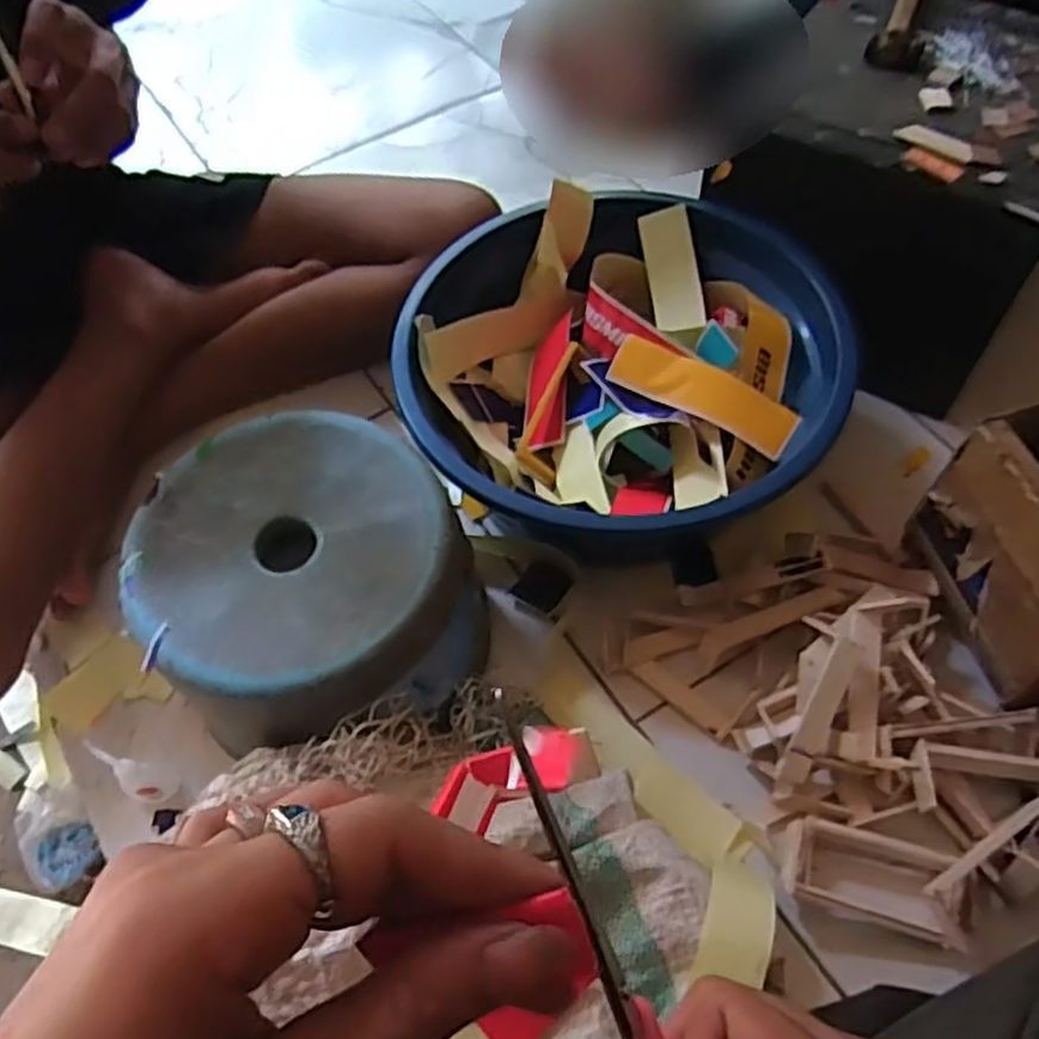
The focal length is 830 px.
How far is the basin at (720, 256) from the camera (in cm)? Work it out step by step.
Opposite edges: (391, 376), (859, 376)
True size ~ 40.9 cm
Apparent size = 859 - 391 = 468 px
Distance from the camera = focal length * true size / apparent size = 830 * 40.9 / 468 = 72.5 cm
